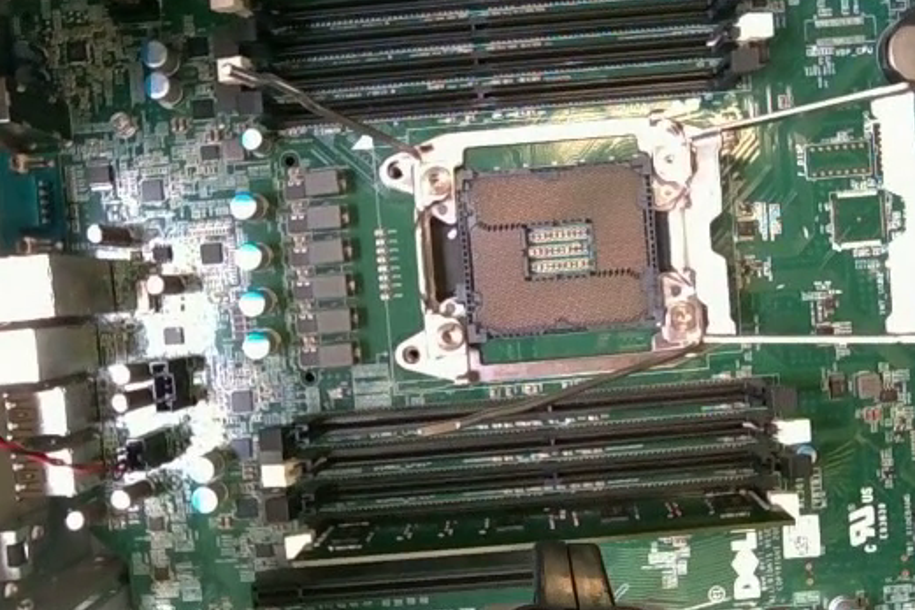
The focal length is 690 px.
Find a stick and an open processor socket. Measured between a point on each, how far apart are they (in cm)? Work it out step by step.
Stick: pixel (524, 528), depth ≈ 19.9 cm
Open processor socket: pixel (562, 248), depth ≈ 21.2 cm
Gap across the image ≈ 8.2 cm
Depth gap = 21.2 - 19.9 = 1.3 cm
Distance = √(gap across the image² + depth gap²) = √(8.2² + 1.3²) = 8.3 cm
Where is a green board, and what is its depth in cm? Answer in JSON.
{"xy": [833, 208], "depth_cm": 21.2}
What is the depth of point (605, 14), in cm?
20.7
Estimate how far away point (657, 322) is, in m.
0.210
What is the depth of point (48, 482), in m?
0.200
